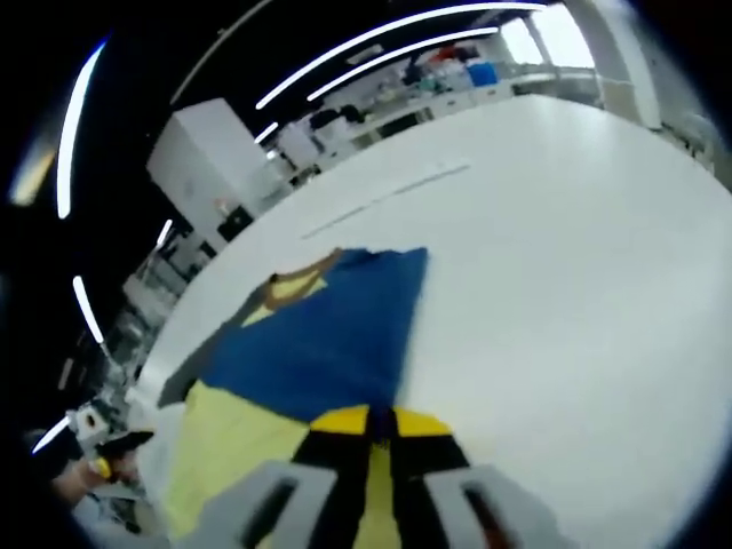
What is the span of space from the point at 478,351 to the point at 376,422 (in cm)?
6.5

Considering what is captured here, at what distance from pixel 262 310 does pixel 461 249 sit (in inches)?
9.75

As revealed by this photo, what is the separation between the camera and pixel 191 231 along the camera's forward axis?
2.442 meters

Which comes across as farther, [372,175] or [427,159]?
[372,175]

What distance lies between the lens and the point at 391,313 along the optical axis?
162 millimetres

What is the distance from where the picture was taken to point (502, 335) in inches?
4.63

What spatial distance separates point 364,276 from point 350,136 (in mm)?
2299

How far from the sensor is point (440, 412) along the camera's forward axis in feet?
0.358

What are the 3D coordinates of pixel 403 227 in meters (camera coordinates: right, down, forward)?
(0.028, -0.074, 0.249)

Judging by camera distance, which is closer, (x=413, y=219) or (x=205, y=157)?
(x=413, y=219)

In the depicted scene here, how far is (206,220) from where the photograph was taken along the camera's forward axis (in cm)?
234.1

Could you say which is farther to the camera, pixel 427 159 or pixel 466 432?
pixel 427 159

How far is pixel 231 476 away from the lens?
134 millimetres

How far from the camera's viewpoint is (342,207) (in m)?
0.398

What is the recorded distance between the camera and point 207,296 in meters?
0.609

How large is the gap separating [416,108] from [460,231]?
2295mm

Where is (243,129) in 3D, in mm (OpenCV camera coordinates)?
(-1813, -2259, 2289)

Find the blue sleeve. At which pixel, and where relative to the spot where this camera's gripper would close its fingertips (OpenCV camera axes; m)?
[315,343], offset (-0.060, -0.018, 0.054)
